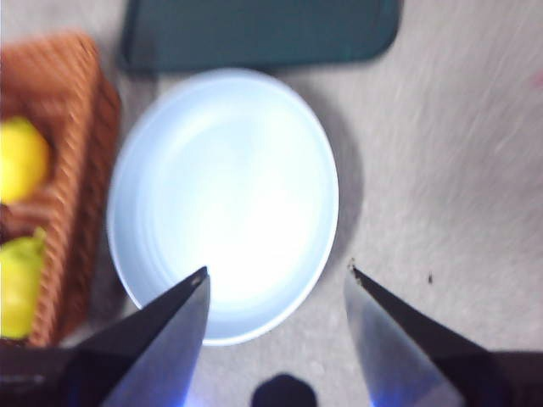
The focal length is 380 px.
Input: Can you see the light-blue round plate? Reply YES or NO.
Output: YES
